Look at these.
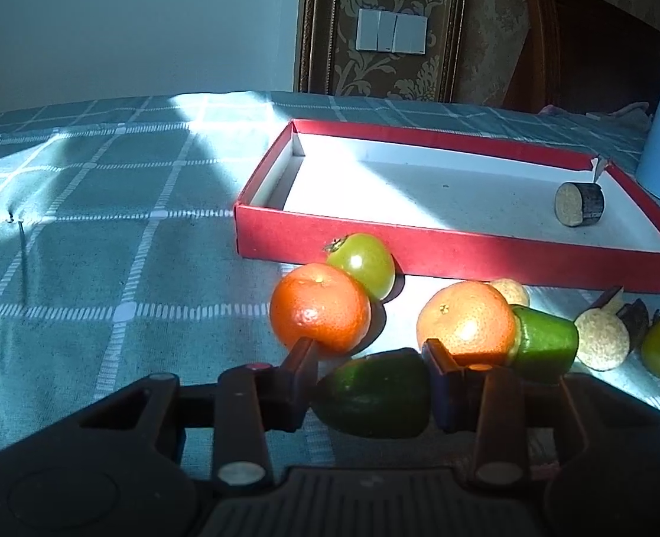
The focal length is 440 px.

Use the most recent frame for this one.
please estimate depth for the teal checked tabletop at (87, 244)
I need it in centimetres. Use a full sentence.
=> The teal checked tabletop at (87, 244) has a depth from the camera of 25.6 centimeters.
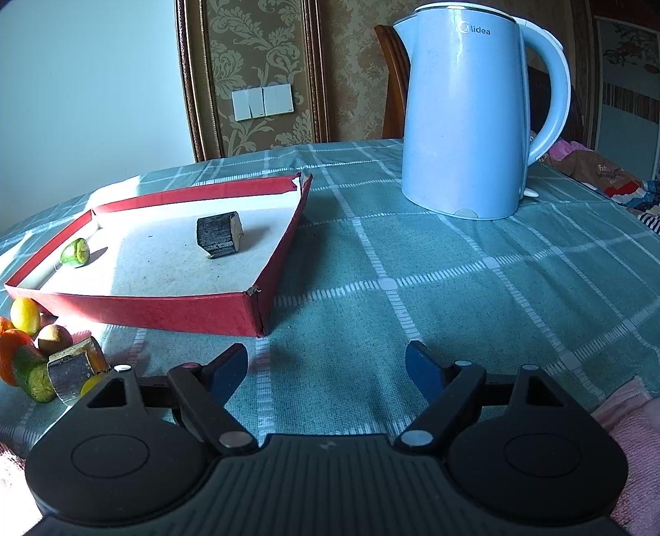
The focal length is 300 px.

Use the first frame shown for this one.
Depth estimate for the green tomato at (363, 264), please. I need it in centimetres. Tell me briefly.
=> The green tomato at (363, 264) sits 21.3 centimeters from the camera.
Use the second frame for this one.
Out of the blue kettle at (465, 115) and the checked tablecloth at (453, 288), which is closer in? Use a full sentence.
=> Comparing the blue kettle at (465, 115) with the checked tablecloth at (453, 288), the nearer to the camera is the checked tablecloth.
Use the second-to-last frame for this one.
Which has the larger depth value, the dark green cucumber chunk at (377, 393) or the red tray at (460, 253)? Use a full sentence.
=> Measured from the camera, the farther of the dark green cucumber chunk at (377, 393) and the red tray at (460, 253) is the red tray.
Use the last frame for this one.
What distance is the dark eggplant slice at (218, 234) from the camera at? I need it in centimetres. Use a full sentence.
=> The range from the camera to the dark eggplant slice at (218, 234) is 23.6 centimeters.
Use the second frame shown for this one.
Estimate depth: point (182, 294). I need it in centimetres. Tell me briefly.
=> Looking through the camera, point (182, 294) is about 21.9 centimeters away.
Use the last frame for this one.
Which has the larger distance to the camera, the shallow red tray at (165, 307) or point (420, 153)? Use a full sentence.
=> Checking the shallow red tray at (165, 307) against point (420, 153), the farther from the camera turns out to be point (420, 153).
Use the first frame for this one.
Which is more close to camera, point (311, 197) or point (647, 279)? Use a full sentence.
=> Of point (647, 279) and point (311, 197), the one nearer the lens is point (647, 279).
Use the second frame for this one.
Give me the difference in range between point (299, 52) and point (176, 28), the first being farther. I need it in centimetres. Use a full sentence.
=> Taking point (176, 28) as the reference, point (299, 52) is farther away by 18.7 centimeters.
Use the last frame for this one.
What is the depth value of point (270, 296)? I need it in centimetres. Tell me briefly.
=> The distance between the lens and point (270, 296) is 19.5 centimeters.
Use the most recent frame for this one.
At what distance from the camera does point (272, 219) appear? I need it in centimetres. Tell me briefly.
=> In camera coordinates, point (272, 219) has a depth of 30.2 centimeters.
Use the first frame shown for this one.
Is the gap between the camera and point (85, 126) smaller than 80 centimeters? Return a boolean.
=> True
